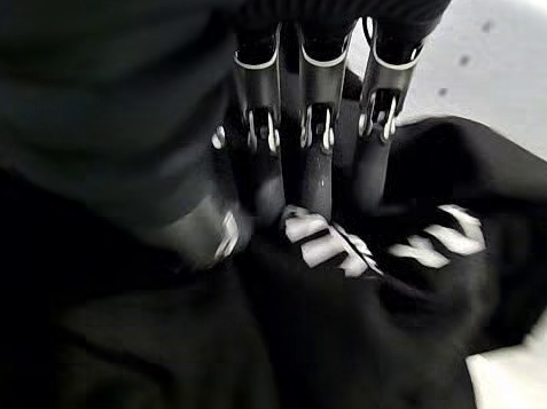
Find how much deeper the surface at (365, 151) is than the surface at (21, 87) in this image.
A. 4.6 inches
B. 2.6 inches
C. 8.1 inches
B. 2.6 inches
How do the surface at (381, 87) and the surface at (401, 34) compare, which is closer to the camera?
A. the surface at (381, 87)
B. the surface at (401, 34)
B. the surface at (401, 34)
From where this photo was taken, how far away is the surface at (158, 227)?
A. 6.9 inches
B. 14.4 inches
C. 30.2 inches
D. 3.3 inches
D. 3.3 inches
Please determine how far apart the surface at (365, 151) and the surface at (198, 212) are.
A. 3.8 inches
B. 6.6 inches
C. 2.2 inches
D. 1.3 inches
C. 2.2 inches
